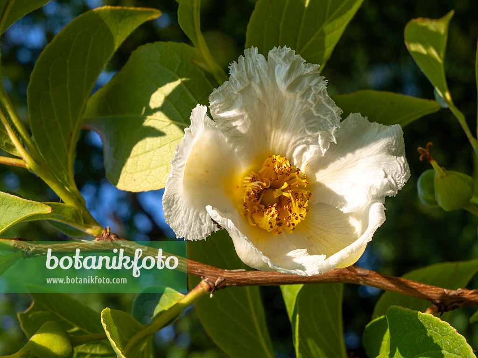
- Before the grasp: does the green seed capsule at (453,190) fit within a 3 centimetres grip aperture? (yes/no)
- yes
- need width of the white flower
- 5.7 centimetres or so.
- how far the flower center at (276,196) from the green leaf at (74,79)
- Somewhere around 6.8 centimetres.
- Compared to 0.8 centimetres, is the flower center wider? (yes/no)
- yes
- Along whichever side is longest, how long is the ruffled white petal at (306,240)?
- Approximately 4.0 centimetres.
